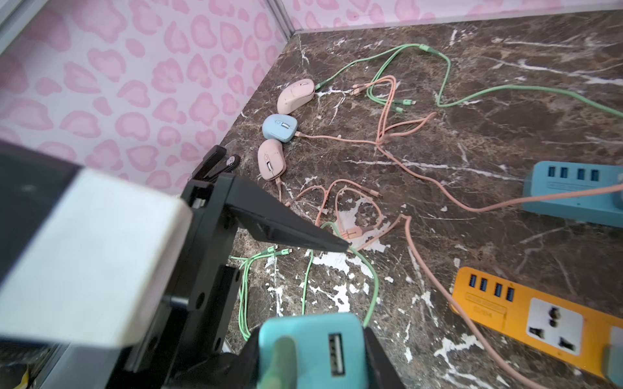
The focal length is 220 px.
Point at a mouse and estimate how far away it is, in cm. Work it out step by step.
Pixel: (297, 93)
Edges: (277, 106), (314, 83)
Span in the image = sqrt((314 - 277)**2 + (106 - 83)**2) = 44 px
Actual span ~ 10.3 cm
Depth = focal length * actual span / span in the image = 220 * 10.3 / 44 = 51.5 cm
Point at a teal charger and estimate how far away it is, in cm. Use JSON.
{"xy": [327, 336], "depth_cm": 8.1}
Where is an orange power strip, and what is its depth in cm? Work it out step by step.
Pixel: (503, 312)
Edges: (527, 344), (545, 293)
Span in the image = sqrt((545 - 527)**2 + (344 - 293)**2) = 54 px
Actual span ~ 4.9 cm
Depth = focal length * actual span / span in the image = 220 * 4.9 / 54 = 20.0 cm
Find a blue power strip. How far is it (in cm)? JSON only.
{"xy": [555, 177], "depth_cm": 24.1}
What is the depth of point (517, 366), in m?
0.222
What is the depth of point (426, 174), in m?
0.337
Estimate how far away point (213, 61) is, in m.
0.637
